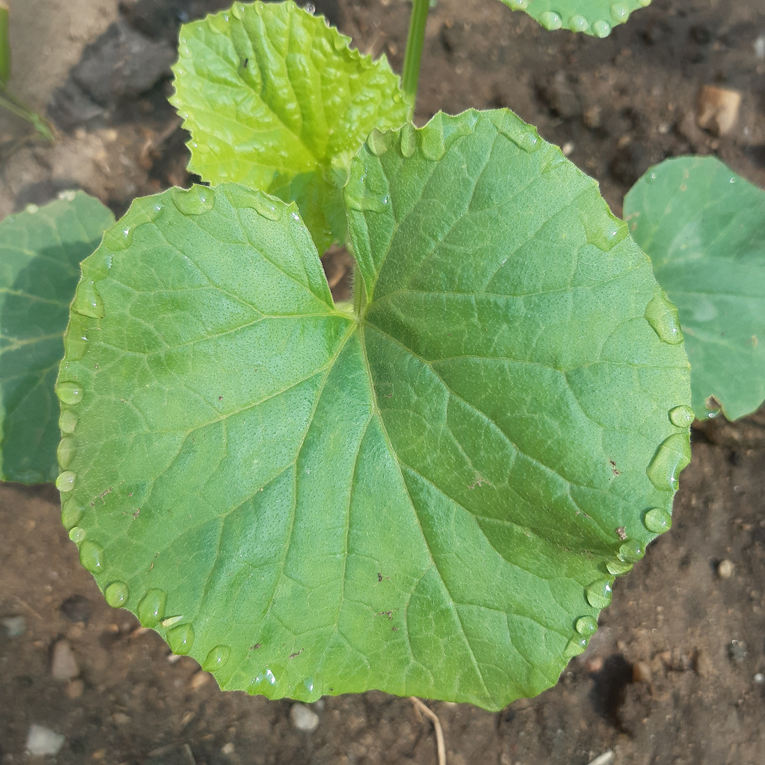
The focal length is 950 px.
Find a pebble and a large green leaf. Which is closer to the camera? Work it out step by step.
Pebble: pixel (718, 109), depth ≈ 20.7 cm
Large green leaf: pixel (379, 423), depth ≈ 13.4 cm
Compare the depths: 13.4 < 20.7
Answer: large green leaf
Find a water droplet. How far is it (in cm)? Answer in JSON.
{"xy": [670, 462], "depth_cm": 12.3}
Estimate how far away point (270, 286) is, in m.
0.13
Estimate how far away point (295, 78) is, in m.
0.15
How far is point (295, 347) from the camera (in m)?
0.13
